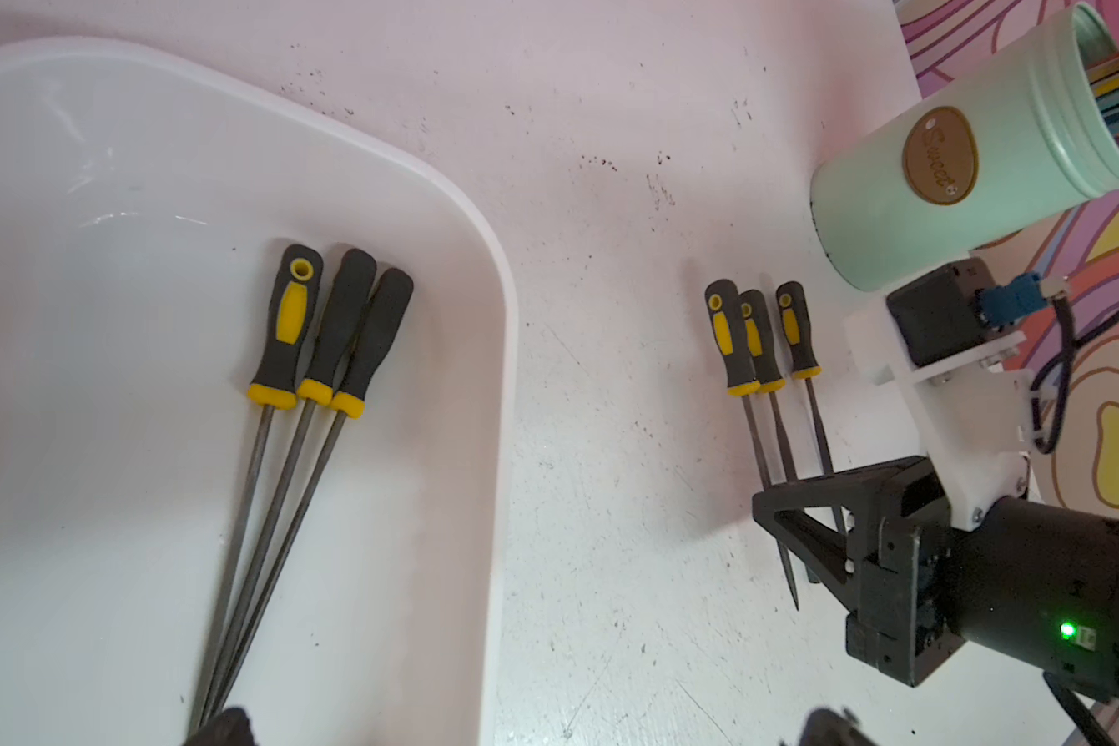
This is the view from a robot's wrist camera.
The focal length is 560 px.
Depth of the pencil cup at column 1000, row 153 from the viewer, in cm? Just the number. 33.4
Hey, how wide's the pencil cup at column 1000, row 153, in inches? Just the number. 3.8
